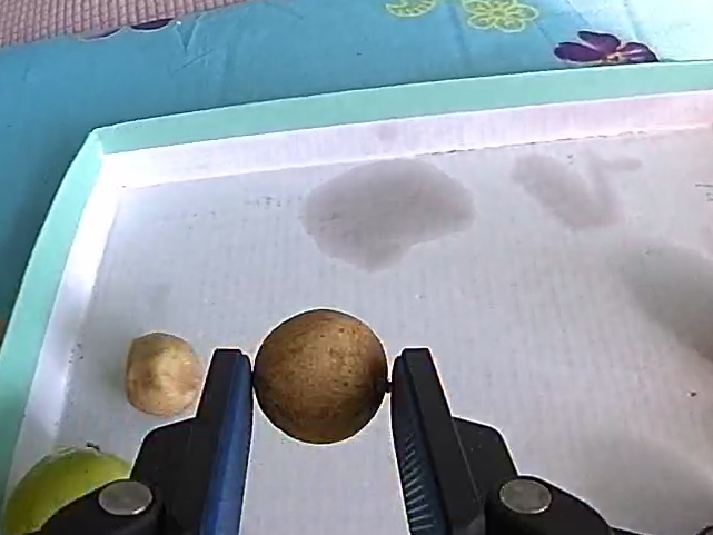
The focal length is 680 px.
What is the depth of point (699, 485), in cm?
15.2
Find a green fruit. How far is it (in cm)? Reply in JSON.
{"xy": [60, 476], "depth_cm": 15.1}
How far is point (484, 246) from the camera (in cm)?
22.4
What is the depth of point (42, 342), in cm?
20.8
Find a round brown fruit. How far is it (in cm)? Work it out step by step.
Location: (319, 365)
Opposite edges: (320, 309), (320, 443)
Size in pixels = 443 - 309 = 134 px
Physical size ≈ 2.4 cm
Distance = focal length * physical size / size in pixels = 680 * 2.4 / 134 = 12.2 cm
